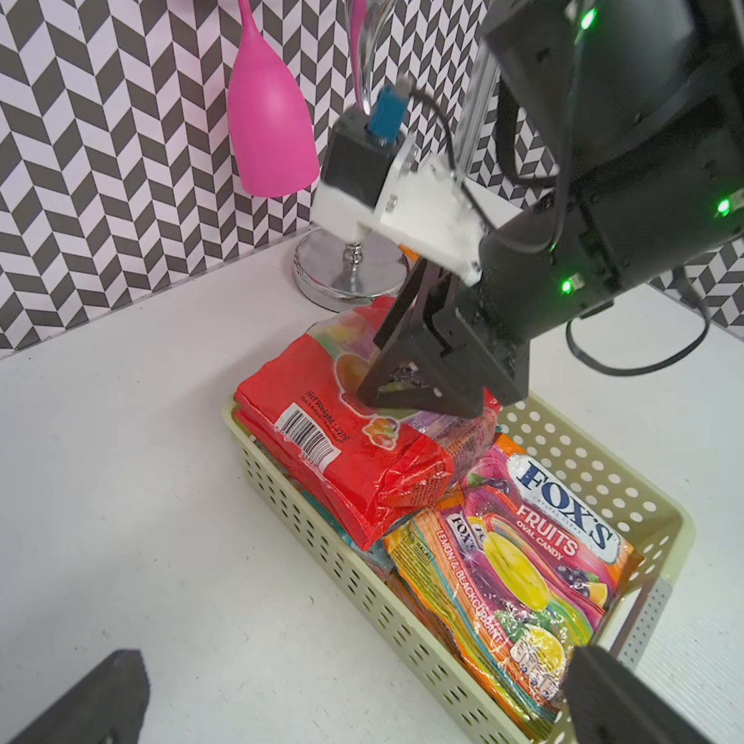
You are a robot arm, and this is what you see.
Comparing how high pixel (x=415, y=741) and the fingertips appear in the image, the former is lower.
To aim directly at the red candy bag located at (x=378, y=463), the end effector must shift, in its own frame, down.
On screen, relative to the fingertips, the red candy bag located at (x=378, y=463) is higher.
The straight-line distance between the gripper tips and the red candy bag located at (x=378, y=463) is 192 millimeters.
